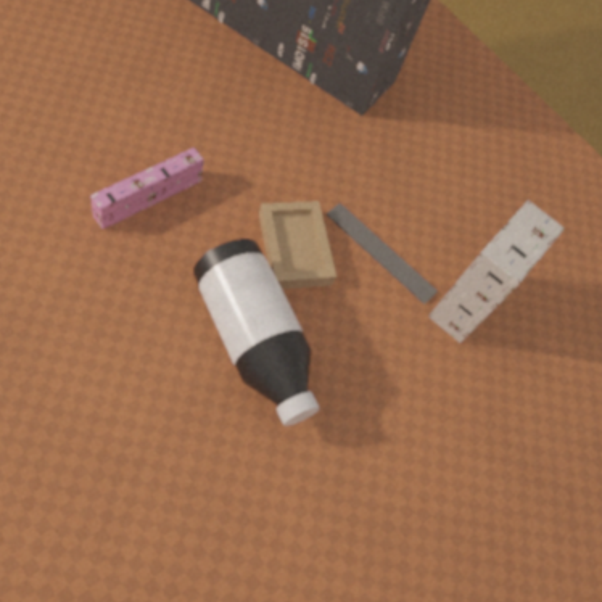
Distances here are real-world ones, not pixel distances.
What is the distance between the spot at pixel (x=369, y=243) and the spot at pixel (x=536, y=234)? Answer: roughly 16 centimetres
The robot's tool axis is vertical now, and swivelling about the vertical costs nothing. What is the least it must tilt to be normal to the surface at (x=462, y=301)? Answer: roughly 90 degrees
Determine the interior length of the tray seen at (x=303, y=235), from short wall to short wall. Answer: roughly 6 centimetres
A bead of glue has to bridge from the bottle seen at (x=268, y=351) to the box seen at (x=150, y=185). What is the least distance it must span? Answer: roughly 9 centimetres
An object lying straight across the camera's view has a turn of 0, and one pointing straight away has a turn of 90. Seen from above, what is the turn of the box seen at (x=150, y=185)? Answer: roughly 38 degrees
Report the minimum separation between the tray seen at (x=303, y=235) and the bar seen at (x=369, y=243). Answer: roughly 1 centimetre
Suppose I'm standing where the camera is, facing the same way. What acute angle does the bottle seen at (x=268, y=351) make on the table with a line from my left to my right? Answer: roughly 64 degrees
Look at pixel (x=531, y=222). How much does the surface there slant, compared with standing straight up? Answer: roughly 90 degrees
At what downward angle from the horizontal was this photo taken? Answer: roughly 60 degrees
